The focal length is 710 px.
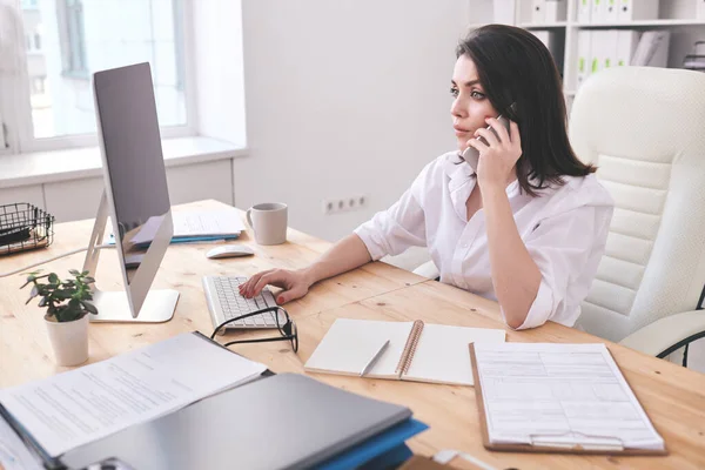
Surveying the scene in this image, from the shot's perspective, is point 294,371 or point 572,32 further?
point 572,32

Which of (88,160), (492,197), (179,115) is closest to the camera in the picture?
(492,197)

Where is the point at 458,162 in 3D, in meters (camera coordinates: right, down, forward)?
(0.25, -0.17, 1.65)

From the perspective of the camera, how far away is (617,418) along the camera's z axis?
0.93 meters

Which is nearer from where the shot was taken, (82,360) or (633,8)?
(82,360)

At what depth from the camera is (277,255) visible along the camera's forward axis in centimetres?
168

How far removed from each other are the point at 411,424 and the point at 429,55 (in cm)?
295

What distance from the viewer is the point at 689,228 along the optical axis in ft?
5.15

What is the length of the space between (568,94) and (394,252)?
194 centimetres

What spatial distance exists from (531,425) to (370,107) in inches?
104

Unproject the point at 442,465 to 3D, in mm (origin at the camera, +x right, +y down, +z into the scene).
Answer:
(93, 240, 741)

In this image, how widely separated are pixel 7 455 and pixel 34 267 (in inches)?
33.2

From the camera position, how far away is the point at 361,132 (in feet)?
11.1

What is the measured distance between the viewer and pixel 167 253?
67.0 inches

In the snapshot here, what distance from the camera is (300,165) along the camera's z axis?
3232 millimetres

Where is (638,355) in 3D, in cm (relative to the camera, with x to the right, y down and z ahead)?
(46, 19, 114)

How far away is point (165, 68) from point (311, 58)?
0.66m

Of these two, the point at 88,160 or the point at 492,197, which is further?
the point at 88,160

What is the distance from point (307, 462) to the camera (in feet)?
2.39

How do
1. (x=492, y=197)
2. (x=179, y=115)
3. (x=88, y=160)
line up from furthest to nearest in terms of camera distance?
(x=179, y=115)
(x=88, y=160)
(x=492, y=197)

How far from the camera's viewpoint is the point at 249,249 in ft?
5.62

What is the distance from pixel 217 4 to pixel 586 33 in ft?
5.26

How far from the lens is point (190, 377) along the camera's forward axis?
100cm
